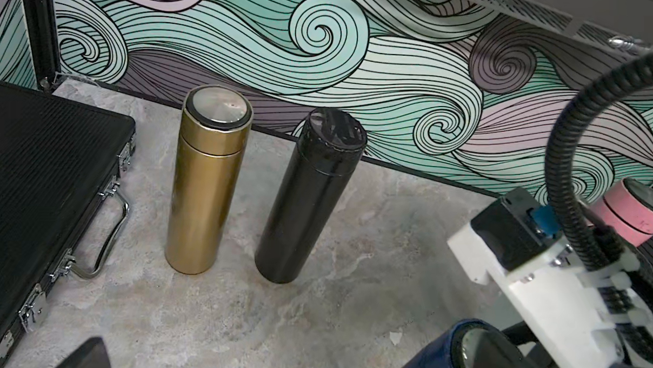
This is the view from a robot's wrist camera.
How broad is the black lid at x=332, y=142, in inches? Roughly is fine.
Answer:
2 in
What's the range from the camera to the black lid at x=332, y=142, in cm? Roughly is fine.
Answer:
33 cm
